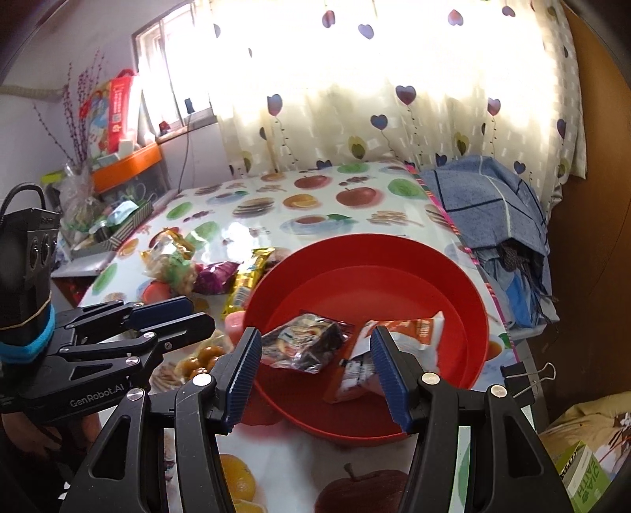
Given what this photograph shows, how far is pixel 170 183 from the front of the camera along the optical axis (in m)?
0.807

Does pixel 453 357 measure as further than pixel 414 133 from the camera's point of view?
No

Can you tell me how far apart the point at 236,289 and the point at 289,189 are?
1.147 feet

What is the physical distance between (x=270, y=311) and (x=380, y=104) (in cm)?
58.8

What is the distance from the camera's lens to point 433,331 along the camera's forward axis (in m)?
0.150

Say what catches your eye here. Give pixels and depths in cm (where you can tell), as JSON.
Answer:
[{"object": "dark clear packet", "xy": [303, 343]}, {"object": "red bowl", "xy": [469, 284], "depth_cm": 19.6}, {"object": "orange-white packet", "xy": [410, 335], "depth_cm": 14.7}, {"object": "blue cloth", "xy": [489, 201], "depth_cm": 45.9}, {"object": "gold bar", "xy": [248, 280], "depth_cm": 29.4}]

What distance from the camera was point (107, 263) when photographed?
48.3 centimetres

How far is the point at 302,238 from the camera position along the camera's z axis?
382 mm

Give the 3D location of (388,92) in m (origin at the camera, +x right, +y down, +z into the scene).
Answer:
(0.191, -0.458, 0.489)

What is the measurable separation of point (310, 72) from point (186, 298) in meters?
0.647

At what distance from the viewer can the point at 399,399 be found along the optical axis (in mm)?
72

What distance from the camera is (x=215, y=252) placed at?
1.291ft

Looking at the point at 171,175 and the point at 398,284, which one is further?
the point at 171,175

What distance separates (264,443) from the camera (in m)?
0.165

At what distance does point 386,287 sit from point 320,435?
0.187 meters

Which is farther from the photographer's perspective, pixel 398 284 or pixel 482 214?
pixel 482 214

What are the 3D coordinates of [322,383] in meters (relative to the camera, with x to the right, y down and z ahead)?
(0.007, 0.102, 0.198)

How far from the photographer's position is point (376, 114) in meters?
0.538
